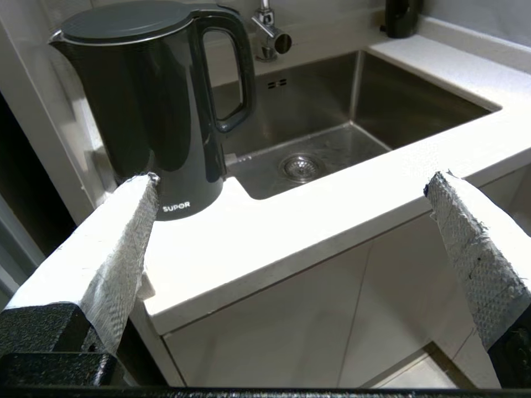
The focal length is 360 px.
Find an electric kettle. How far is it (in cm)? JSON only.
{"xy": [156, 104], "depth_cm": 35.5}
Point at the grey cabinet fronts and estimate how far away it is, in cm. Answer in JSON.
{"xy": [294, 309], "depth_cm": 52.3}
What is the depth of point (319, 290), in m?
0.521
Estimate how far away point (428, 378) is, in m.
1.079
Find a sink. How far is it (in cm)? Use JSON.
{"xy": [316, 133], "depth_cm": 98.9}
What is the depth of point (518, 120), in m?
0.588
